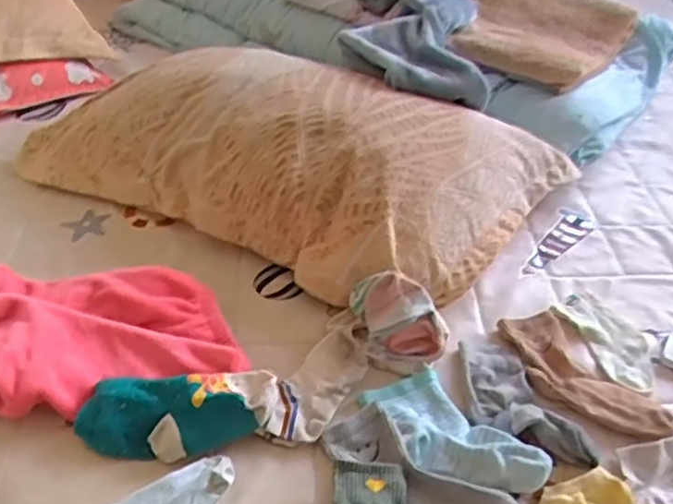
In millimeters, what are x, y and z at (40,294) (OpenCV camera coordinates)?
(-355, 51, 770)

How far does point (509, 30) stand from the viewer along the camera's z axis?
3.714 ft

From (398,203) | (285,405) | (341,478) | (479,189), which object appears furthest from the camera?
(479,189)

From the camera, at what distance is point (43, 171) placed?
3.274 feet

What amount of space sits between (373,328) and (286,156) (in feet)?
0.833

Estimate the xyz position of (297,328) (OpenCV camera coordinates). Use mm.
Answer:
(-49, 94, 803)

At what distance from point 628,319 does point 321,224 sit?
15.75 inches

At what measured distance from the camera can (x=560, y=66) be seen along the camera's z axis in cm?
104.9

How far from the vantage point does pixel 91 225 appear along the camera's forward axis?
92.3cm

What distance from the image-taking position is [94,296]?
76.2cm

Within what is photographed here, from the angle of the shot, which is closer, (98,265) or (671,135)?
(98,265)

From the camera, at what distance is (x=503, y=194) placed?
2.920ft

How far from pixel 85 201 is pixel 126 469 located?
46.3 centimetres

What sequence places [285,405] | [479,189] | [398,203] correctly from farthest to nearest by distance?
[479,189] → [398,203] → [285,405]

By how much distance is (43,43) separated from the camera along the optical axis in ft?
3.740

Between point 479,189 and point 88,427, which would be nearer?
point 88,427

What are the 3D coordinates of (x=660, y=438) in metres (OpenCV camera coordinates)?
(0.331, 0.192, 0.671)

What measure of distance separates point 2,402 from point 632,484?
63.2cm

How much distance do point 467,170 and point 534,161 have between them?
15.2cm

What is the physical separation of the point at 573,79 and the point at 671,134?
27.7 centimetres

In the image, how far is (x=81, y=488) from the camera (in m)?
0.618

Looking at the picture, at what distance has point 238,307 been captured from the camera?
85.4 centimetres
